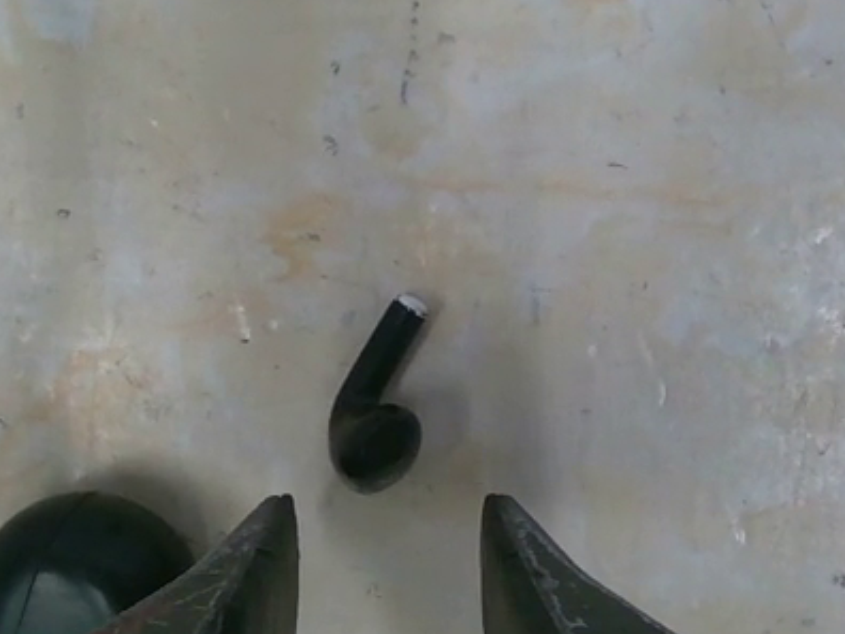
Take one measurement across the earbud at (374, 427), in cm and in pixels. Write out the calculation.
Real size ~ 2.9 cm
Opposite edges: (370, 492), (382, 313)
Apparent size = sqrt((382 - 370)**2 + (492 - 313)**2) = 179 px
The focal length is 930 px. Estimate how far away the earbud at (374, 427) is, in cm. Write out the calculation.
Depth = focal length * real size / apparent size = 930 * 2.9 / 179 = 15.1 cm
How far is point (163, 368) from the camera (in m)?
0.159
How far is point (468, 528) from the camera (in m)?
0.157
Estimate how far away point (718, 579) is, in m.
0.152
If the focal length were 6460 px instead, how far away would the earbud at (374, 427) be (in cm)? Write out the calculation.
Depth = focal length * real size / apparent size = 6460 * 2.9 / 179 = 104.7 cm
